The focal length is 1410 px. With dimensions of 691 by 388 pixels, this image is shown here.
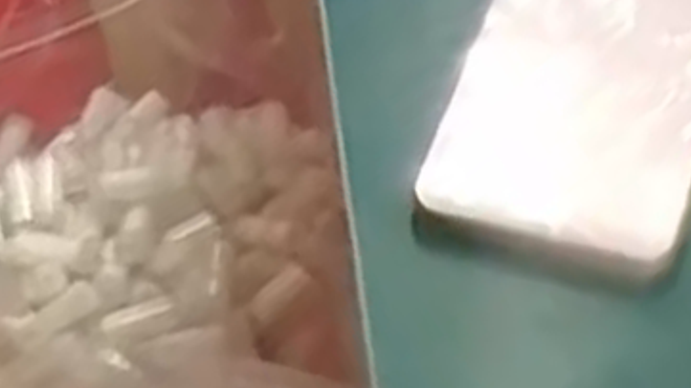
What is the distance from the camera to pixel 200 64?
1066 millimetres

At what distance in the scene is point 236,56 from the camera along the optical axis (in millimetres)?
1066

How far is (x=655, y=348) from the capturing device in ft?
1.237

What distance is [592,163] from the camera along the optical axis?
413mm

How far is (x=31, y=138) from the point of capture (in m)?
1.054

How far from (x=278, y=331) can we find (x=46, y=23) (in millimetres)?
311

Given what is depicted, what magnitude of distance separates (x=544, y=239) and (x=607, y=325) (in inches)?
1.25

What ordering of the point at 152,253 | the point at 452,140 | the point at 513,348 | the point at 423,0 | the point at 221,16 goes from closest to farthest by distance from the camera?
the point at 513,348, the point at 452,140, the point at 423,0, the point at 152,253, the point at 221,16

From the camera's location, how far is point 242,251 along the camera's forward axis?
2.947 feet

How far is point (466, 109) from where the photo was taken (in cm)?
43.2

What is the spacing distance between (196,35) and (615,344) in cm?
70.9

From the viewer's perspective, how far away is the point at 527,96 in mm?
432

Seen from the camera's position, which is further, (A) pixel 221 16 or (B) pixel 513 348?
(A) pixel 221 16

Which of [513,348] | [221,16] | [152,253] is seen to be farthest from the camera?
[221,16]

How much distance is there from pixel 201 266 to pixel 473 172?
444mm

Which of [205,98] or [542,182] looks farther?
[205,98]

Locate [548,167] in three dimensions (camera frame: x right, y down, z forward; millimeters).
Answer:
(60, -8, 414)

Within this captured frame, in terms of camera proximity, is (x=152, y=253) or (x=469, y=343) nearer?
(x=469, y=343)

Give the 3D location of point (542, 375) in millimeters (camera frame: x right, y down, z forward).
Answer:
(53, 49, 376)

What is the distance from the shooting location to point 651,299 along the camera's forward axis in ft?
1.266

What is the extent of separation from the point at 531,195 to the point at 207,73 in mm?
689

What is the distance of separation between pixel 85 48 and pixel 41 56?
33 mm

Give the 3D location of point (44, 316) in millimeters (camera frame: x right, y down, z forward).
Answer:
(-173, 71, 817)
